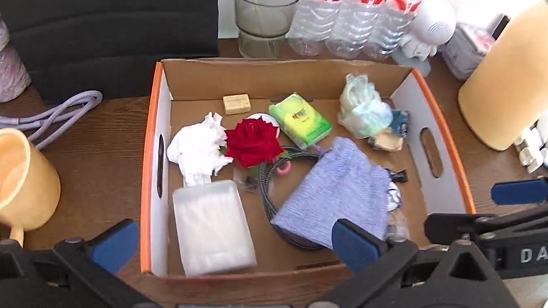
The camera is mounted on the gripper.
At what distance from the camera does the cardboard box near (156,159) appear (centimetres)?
~28.5 centimetres
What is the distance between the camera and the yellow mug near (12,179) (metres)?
~0.299 metres
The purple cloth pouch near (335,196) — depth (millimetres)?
~289 millimetres
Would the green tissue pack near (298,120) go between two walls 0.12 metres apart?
Yes
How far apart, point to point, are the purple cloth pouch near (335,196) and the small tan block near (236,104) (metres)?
~0.163 metres
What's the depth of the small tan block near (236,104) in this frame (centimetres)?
~37.3 centimetres
